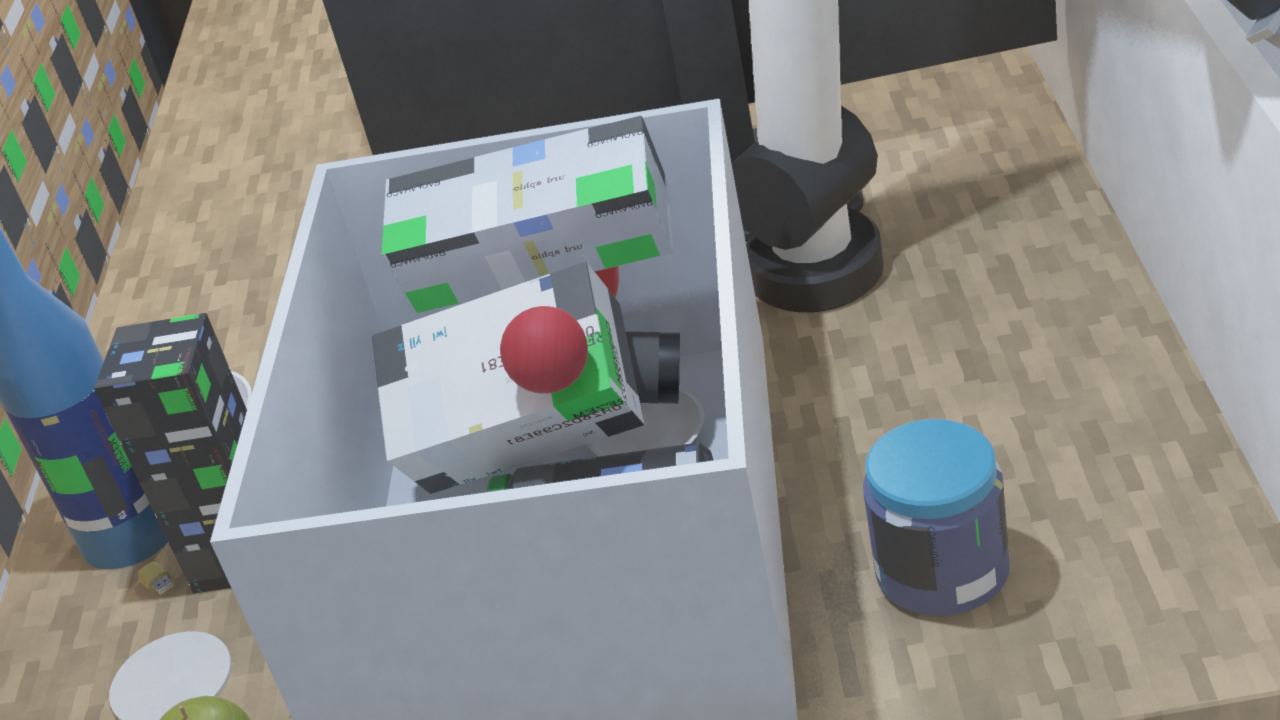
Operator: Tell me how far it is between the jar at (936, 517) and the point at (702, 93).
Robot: Somewhere around 53.0 cm.
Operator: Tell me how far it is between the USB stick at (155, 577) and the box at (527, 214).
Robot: Somewhere around 39.3 cm.
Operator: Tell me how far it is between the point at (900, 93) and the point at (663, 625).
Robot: Somewhere around 78.6 cm.
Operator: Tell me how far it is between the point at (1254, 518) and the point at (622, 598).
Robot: Somewhere around 43.5 cm.
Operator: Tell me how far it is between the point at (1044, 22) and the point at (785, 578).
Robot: Somewhere around 58.7 cm.
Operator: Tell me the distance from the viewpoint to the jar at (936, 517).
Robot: 106.4 cm, roughly.
